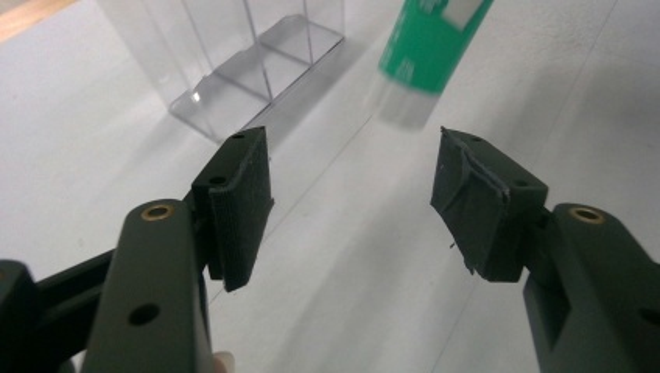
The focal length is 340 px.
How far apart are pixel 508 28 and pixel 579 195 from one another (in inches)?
5.53

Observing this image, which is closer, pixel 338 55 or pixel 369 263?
pixel 369 263

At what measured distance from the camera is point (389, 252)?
0.158m

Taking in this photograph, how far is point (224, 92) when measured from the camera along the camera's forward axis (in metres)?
0.222

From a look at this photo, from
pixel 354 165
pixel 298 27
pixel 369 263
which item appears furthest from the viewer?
pixel 298 27

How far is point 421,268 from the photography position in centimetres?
15.3

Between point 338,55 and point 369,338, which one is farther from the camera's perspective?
point 338,55

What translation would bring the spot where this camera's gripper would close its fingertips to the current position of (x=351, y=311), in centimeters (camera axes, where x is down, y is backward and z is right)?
(5.9, -3.8, 0.4)

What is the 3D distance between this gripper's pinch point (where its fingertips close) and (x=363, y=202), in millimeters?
68

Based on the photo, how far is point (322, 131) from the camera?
0.659ft

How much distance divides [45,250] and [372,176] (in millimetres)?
172

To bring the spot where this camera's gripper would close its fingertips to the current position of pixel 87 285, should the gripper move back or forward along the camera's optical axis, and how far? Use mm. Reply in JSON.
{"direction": "back", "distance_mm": 39}

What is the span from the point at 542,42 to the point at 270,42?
0.610ft

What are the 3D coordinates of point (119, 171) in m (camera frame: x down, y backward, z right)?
(-0.009, -0.195, -0.123)

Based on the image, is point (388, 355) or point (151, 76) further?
point (151, 76)

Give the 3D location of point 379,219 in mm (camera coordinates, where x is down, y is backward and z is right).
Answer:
(16, -168, 24)

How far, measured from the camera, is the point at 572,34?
0.770ft

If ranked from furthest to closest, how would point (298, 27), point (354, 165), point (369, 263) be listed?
point (298, 27)
point (354, 165)
point (369, 263)

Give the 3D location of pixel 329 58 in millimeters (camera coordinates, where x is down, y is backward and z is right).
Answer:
(-90, -237, -1)

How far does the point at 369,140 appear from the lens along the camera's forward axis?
0.638ft

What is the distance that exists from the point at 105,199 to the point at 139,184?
0.019m

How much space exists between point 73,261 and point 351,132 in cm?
15.9

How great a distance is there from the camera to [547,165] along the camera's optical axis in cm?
17.8

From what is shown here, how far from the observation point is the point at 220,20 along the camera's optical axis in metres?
0.154

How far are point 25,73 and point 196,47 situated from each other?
19.8 cm

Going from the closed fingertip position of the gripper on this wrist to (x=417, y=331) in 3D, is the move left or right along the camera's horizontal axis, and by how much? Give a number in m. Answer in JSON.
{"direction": "right", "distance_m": 0.032}

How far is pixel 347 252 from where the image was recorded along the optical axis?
16.0 centimetres
